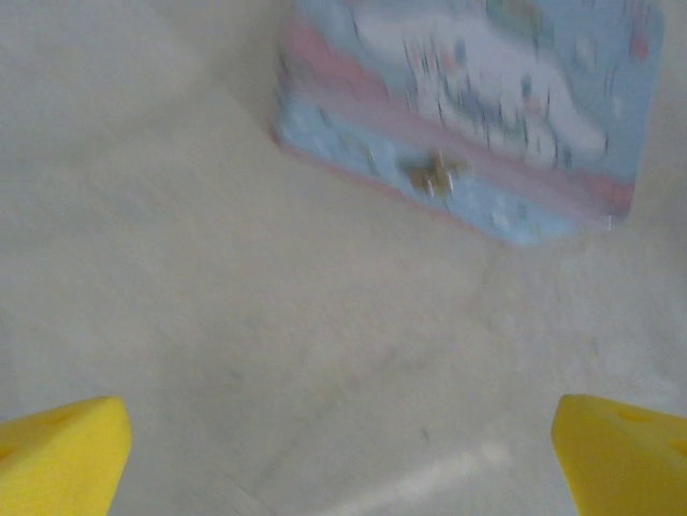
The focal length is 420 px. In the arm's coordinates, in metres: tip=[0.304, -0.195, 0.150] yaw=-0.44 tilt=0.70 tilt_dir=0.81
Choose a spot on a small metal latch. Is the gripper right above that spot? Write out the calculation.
Small metal latch: pixel (435, 174)
Spot straight below the gripper: (275, 377)
Offset right in the image ≈ 0.067 m
Offset up in the image ≈ 0.095 m
Image right, in the arm's axes = (cos(yaw), sin(yaw)) = (cos(-0.44), sin(-0.44)) = (0.905, -0.426)
Image up, in the arm's axes = (-sin(yaw), cos(yaw)) = (0.426, 0.905)
Move = offset right × image right + offset up × image up = 0.067 × (0.905, -0.426) + 0.095 × (0.426, 0.905) = (0.101, 0.057) m
New position = tip + move = (0.304, -0.195) + (0.101, 0.057) = (0.405, -0.138) m
Distance to move = √(0.101² + 0.057²) = 0.116 m
Lined up (within 0.02 m)? 0.116 ≥ 0.02, so no
